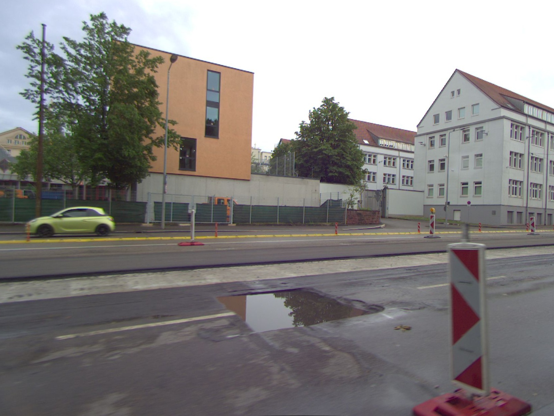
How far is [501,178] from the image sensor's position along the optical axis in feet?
144

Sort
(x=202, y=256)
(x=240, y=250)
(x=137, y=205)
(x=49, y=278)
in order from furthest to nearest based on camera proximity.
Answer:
1. (x=137, y=205)
2. (x=240, y=250)
3. (x=202, y=256)
4. (x=49, y=278)

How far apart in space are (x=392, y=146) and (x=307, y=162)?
36.6 meters

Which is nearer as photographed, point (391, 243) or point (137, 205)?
point (391, 243)

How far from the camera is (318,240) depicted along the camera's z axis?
14.5 m

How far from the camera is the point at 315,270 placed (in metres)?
8.54

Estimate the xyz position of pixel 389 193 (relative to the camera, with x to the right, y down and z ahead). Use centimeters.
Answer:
(1731, -213, 5162)

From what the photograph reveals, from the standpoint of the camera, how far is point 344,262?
965 centimetres

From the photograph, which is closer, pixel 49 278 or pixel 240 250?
pixel 49 278

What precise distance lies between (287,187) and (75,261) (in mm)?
27824

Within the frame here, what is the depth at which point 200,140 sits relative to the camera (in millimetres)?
31711

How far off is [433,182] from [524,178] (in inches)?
483

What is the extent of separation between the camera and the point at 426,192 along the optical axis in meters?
54.2

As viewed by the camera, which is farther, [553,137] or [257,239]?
[553,137]

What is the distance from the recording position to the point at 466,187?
156 ft

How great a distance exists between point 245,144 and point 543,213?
47.4 metres

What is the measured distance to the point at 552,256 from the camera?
11.4 m

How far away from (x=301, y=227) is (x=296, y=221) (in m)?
2.49

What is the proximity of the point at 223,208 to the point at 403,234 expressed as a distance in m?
14.3

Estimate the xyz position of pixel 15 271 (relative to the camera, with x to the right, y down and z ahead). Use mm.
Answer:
(-5444, 1274, 7535)

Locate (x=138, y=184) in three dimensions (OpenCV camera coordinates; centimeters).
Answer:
(-1162, -189, 2973)

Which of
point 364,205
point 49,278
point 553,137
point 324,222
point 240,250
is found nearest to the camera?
point 49,278

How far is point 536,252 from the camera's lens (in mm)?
12500
